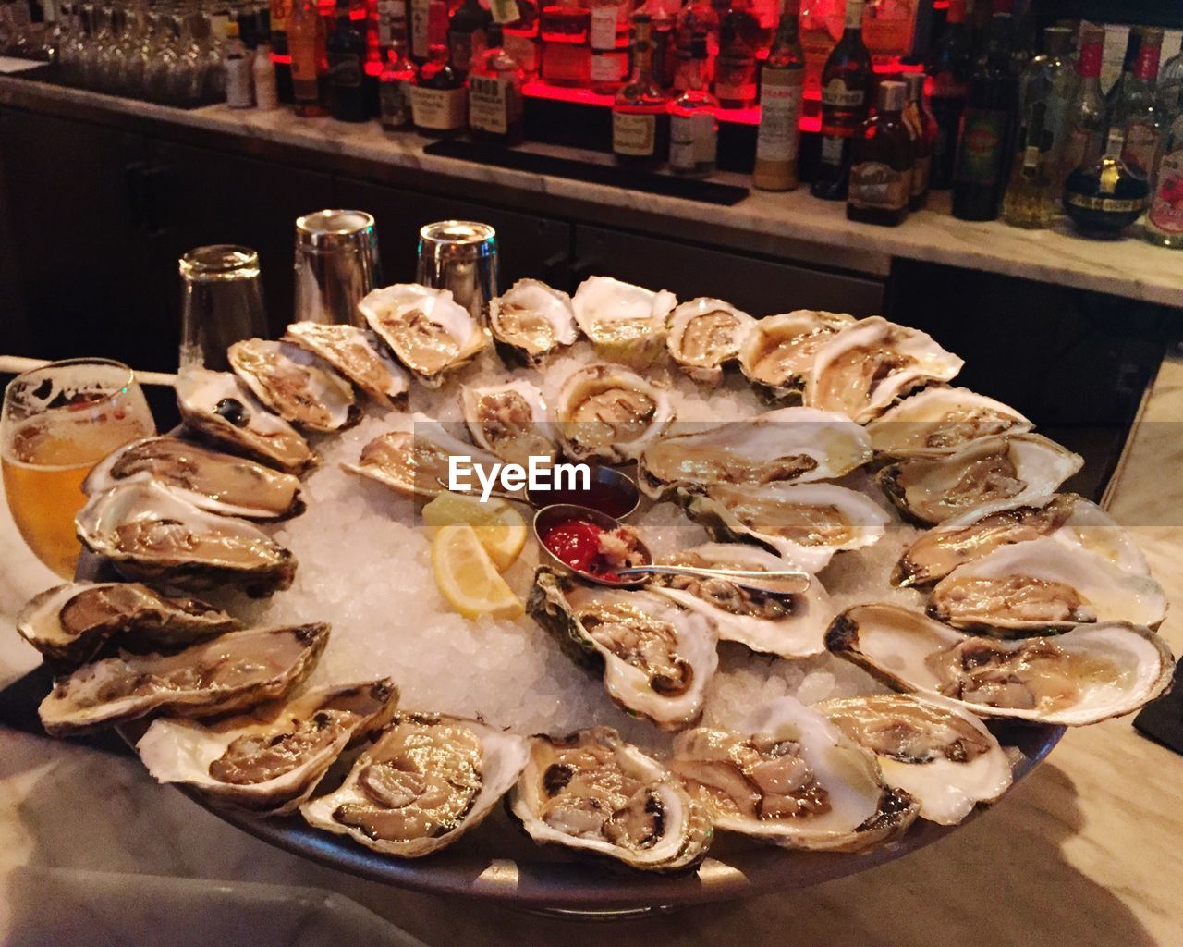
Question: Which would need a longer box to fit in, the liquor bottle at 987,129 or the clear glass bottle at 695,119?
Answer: liquor bottle

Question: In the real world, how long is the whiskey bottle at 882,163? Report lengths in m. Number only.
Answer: 0.21

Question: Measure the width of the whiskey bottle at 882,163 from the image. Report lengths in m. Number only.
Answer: 0.09

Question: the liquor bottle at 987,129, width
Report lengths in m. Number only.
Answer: 0.07

